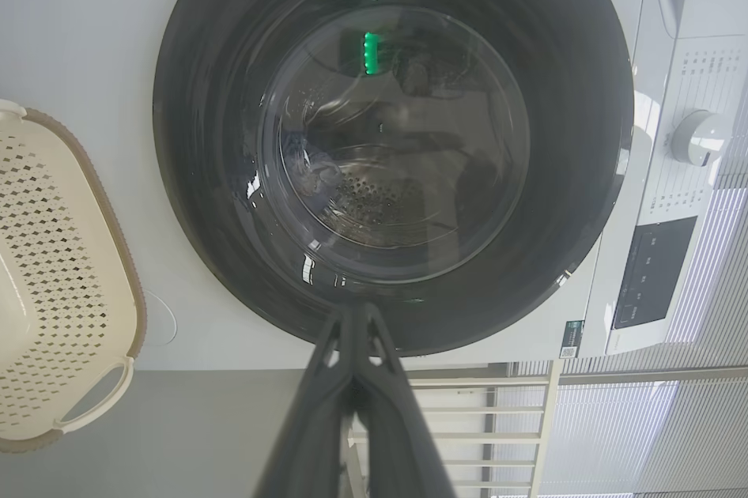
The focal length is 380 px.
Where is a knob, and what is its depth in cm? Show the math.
Pixel: (700, 139)
Endpoints: (692, 165), (709, 112)
Span in pixels = sqrt((709 - 692)**2 + (165 - 112)**2) = 56 px
Physical span ~ 5.2 cm
Distance = focal length * physical span / span in pixels = 380 * 5.2 / 56 = 35.3 cm
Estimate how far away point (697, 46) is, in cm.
34.0
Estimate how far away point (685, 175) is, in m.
0.40
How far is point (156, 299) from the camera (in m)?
0.52
